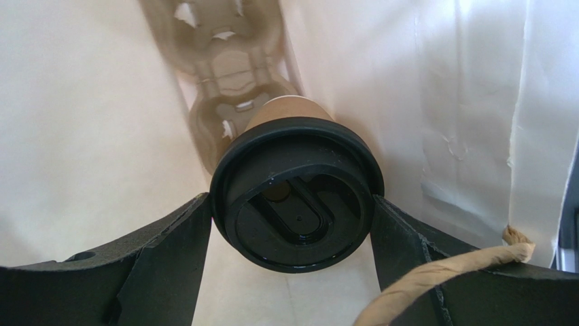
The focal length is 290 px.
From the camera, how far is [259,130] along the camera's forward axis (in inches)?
5.02

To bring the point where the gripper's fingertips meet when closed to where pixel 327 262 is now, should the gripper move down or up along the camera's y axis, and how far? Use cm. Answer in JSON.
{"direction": "down", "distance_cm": 3.1}

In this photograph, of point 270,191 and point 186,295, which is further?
point 270,191

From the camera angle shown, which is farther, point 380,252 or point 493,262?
point 380,252

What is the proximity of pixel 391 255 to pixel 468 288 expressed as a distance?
4.9cm

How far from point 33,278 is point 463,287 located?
83mm

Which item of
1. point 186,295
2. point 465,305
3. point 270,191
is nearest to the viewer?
point 465,305

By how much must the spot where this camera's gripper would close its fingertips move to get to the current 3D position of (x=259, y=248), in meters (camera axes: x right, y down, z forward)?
(-0.016, 0.022, -0.007)

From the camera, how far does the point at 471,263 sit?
0.068 m

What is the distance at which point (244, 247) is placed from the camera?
0.141 meters

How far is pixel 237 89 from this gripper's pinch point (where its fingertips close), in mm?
120

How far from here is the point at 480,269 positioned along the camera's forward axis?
0.062 meters

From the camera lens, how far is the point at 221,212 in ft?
0.455

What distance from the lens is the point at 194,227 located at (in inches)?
4.65

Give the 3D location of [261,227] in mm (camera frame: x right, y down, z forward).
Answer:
(-15, 29, 136)

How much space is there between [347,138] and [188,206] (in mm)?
74

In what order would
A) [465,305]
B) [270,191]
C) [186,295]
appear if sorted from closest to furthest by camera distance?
[465,305] → [186,295] → [270,191]

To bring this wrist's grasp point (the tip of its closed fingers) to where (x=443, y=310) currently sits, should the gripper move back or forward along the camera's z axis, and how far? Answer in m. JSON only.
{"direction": "back", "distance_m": 0.073}

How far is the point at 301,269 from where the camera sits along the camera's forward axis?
0.152m

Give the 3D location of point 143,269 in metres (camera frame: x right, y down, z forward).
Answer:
(-0.040, 0.028, 0.078)

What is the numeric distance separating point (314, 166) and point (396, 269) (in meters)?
0.050

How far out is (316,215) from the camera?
0.137 metres

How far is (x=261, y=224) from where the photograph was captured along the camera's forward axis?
0.444 feet

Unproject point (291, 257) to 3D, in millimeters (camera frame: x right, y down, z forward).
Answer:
(-1, 46, 147)

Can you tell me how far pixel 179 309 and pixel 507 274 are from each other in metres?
0.100

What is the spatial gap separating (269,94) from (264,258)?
0.133 m
